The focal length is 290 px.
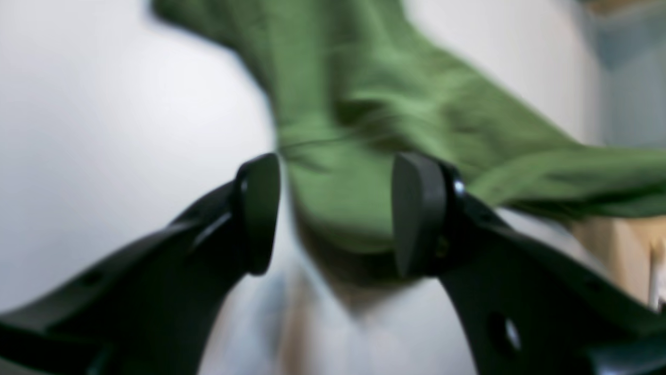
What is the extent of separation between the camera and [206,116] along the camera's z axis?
0.618ft

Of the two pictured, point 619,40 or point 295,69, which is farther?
point 619,40

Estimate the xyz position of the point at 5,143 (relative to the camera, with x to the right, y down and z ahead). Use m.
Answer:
(-0.157, -0.021, 0.138)

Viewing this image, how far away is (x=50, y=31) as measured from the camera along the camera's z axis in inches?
6.01

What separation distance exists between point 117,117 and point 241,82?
0.076 metres

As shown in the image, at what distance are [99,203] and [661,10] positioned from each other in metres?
0.939

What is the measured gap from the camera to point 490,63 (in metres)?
0.367

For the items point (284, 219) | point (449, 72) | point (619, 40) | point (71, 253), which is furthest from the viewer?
point (619, 40)

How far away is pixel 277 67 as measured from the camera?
0.691ft

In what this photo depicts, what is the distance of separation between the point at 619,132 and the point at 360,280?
0.658 metres

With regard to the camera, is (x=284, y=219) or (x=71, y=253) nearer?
(x=71, y=253)

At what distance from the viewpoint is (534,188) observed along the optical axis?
0.325m

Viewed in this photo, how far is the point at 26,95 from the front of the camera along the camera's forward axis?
0.145m

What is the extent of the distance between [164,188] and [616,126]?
2.554 feet

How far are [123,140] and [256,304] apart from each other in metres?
0.125

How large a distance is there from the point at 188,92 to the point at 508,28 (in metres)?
0.438

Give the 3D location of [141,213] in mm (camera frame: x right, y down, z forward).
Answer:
(-107, 15, 164)

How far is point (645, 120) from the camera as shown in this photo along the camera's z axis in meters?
0.524

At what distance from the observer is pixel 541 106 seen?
42.6 cm

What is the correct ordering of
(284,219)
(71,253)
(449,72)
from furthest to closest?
1. (449,72)
2. (284,219)
3. (71,253)

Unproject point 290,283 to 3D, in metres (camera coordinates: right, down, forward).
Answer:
(-0.030, 0.068, 0.203)

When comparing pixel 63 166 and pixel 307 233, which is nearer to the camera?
pixel 63 166

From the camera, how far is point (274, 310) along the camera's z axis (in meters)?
0.194
